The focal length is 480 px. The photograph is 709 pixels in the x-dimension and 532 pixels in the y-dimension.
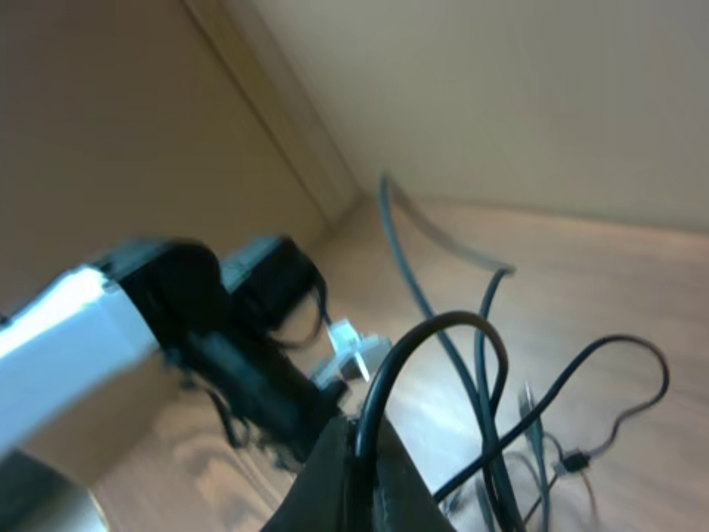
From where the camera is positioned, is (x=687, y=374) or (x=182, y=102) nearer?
(x=687, y=374)

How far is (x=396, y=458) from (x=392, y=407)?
612 millimetres

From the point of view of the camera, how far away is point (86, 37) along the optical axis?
72.4cm

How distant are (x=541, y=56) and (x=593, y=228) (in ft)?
0.876

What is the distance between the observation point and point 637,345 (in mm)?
551

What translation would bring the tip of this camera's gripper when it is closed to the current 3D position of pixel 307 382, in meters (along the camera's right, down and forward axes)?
(-0.037, 0.056, 0.281)

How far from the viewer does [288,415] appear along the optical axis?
0.356 meters

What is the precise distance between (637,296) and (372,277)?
42.7 centimetres

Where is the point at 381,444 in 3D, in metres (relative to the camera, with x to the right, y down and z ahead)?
(0.005, 0.029, 0.079)

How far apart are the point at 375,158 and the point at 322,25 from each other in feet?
0.921

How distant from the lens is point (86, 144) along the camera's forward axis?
0.752 m

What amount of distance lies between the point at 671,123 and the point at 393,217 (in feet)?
1.721

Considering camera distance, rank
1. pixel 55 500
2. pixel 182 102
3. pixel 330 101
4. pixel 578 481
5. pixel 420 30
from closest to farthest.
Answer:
pixel 578 481 → pixel 420 30 → pixel 182 102 → pixel 330 101 → pixel 55 500

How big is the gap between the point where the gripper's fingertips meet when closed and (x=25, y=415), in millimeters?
260

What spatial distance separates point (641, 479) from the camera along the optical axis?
0.459m

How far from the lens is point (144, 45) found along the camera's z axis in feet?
2.529

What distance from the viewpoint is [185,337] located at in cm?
33.5

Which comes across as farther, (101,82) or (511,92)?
(101,82)

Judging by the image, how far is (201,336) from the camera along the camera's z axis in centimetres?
34.1

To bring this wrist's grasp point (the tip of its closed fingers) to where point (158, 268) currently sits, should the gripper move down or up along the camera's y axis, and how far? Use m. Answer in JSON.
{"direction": "up", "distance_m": 0.033}

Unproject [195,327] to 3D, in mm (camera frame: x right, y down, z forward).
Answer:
(-110, 43, 334)

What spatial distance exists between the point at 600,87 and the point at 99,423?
0.922 m

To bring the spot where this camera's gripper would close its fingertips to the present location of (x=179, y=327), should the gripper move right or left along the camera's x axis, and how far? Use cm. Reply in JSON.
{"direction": "left", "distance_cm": 12.0}

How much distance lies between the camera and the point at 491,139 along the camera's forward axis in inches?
29.12

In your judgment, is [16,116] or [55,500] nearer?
[16,116]

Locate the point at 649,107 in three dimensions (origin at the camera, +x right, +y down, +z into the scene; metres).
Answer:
(0.341, -0.183, 0.544)

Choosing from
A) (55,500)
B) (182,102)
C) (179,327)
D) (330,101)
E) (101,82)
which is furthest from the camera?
(55,500)
